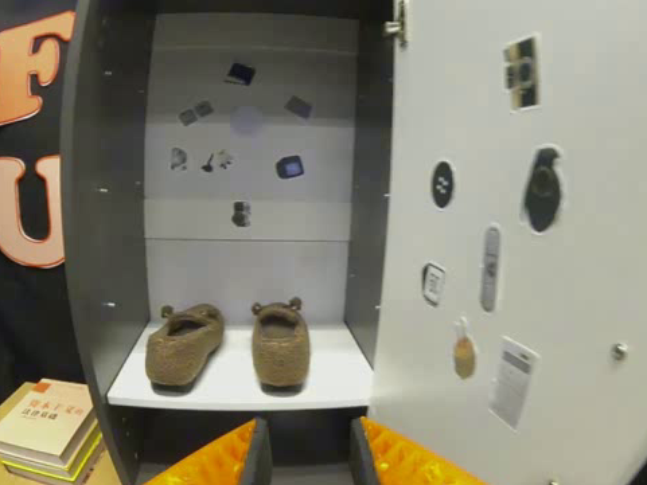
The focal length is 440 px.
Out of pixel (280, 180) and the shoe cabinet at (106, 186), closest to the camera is the shoe cabinet at (106, 186).
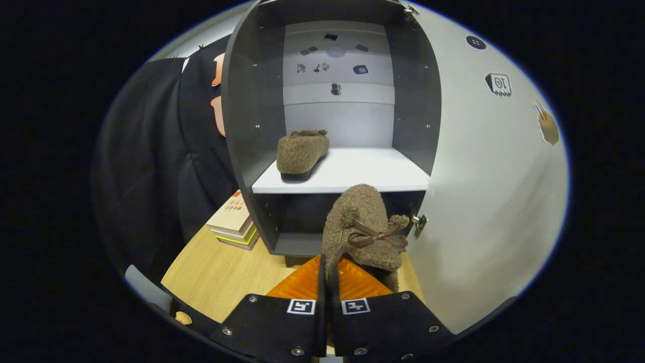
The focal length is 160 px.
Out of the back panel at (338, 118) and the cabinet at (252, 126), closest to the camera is the cabinet.
